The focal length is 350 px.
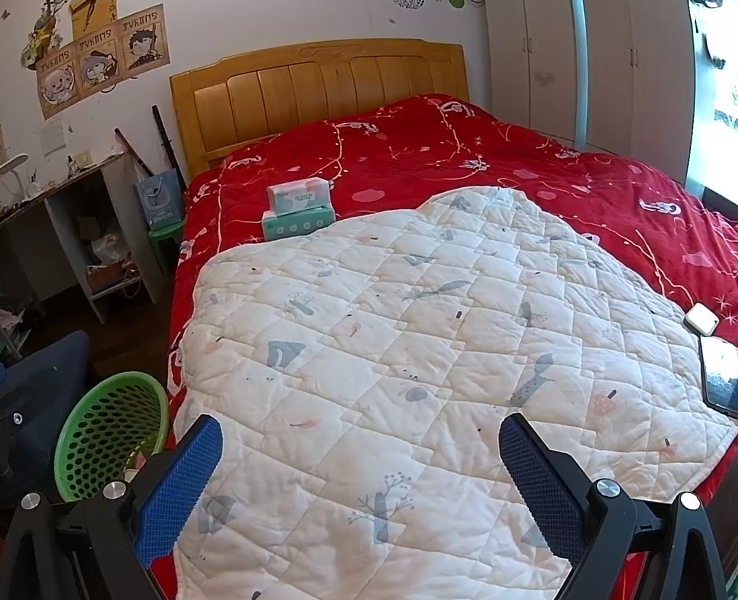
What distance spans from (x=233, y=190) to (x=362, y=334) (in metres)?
0.839

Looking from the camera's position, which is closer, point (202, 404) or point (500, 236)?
point (202, 404)

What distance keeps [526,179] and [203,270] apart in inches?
37.60

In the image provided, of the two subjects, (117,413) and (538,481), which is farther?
(117,413)

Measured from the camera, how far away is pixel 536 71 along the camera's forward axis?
1629 millimetres

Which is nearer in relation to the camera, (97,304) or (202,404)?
(202,404)

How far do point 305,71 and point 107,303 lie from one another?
1.655 metres

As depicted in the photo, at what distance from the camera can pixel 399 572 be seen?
0.596 ft

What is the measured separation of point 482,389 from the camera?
1.078ft

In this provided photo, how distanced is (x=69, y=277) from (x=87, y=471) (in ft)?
6.367

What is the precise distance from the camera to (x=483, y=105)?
2.111 meters

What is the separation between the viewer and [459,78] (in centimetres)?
186.5

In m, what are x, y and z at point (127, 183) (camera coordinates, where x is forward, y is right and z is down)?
(1.393, -1.238, -0.629)

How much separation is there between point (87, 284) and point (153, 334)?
0.534 m

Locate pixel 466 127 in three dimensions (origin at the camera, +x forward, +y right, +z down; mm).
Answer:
(1524, 488, -864)

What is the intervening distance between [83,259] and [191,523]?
5.710ft

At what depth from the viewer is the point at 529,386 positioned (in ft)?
1.023

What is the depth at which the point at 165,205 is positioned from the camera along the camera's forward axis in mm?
1547

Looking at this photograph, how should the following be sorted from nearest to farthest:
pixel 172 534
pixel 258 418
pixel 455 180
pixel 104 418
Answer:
pixel 172 534 → pixel 258 418 → pixel 104 418 → pixel 455 180

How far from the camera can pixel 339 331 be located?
16.84 inches

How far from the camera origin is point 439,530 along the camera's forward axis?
20.9cm

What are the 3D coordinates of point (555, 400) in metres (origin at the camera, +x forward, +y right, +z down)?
(0.287, 0.181, 0.094)

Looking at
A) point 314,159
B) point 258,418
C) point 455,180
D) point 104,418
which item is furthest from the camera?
point 314,159
